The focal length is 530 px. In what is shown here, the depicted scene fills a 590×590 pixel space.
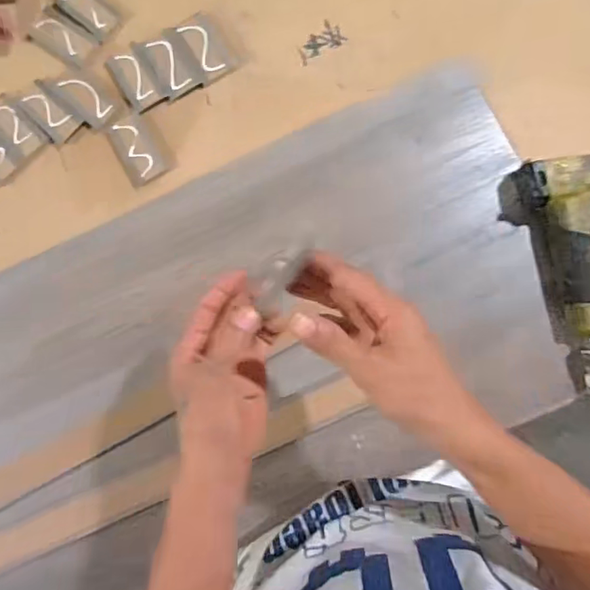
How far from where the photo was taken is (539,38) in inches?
24.01

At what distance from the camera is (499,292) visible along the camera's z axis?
568 millimetres

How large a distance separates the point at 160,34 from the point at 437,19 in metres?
0.322

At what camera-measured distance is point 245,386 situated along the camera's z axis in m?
0.387

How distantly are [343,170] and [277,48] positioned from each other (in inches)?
6.35

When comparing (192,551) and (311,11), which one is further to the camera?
(311,11)

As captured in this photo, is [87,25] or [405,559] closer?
[405,559]

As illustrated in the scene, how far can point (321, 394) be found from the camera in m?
0.557

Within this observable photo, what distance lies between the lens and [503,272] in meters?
0.569

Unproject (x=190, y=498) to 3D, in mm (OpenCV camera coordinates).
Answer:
(-73, 139, 368)

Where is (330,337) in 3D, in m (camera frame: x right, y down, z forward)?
(0.022, 0.027, 0.351)

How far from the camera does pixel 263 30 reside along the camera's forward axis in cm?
58.2

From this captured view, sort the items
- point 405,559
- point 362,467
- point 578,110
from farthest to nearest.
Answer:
point 578,110 > point 362,467 > point 405,559

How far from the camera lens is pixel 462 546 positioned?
0.367 m

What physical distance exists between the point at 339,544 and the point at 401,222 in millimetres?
317

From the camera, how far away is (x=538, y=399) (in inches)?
21.99

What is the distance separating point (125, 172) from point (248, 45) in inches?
7.88

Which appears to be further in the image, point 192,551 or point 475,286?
point 475,286

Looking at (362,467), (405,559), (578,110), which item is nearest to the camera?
(405,559)

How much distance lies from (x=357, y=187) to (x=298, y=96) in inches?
4.93

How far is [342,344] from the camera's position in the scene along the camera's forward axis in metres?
0.354

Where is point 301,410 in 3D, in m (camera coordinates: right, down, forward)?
(0.004, 0.118, 0.556)

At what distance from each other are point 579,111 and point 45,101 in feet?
1.980
